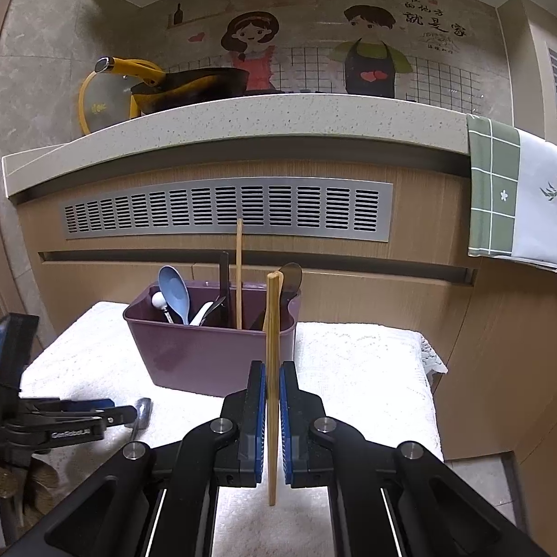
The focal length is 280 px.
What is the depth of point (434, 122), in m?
0.243
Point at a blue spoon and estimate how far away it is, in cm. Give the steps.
Location: (172, 286)
Edge pixels: (161, 267), (188, 315)
Size in the image = √((188 - 161)² + (315 - 267)²) = 55 px
Physical size ≈ 6.6 cm
Depth = focal length · physical size / size in the image = 280 · 6.6 / 55 = 33.6 cm
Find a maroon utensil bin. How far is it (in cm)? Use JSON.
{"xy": [208, 361], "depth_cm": 28.3}
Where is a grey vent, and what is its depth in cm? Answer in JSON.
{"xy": [331, 208], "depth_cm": 34.7}
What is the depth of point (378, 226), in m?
0.344
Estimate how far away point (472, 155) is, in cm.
24.1
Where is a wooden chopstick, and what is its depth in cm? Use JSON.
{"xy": [274, 280], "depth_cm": 11.0}
